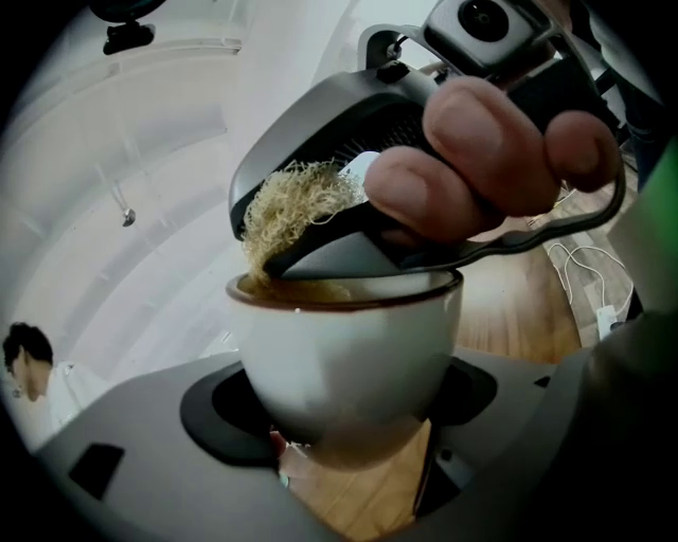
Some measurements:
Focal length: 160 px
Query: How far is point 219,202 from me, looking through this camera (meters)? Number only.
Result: 2.69
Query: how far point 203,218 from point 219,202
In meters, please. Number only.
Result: 0.46
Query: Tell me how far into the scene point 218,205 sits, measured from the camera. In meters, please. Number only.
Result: 2.70
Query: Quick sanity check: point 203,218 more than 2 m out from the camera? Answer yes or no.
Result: Yes.
